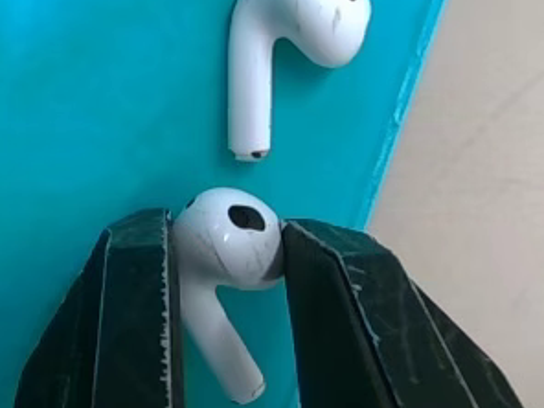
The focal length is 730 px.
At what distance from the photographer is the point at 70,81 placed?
3.80 inches

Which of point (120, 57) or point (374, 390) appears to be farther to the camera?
point (120, 57)

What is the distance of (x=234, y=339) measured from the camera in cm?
10.9

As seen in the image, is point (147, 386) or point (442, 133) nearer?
point (147, 386)

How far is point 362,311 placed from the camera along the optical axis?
2.90 inches

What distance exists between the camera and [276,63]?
10.9cm

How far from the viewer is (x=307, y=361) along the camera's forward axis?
8.7 centimetres

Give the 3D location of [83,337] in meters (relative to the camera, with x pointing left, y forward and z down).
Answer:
(0.018, 0.068, 0.013)

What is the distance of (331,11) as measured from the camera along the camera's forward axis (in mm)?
97

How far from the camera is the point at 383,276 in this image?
79 mm

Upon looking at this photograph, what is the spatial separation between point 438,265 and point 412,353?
5.4cm

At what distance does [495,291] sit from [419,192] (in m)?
0.024

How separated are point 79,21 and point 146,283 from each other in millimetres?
41

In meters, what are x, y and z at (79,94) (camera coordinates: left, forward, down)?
(0.026, 0.098, -0.015)

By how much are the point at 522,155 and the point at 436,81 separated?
0.021 m

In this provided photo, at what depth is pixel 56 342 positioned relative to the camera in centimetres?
6.9
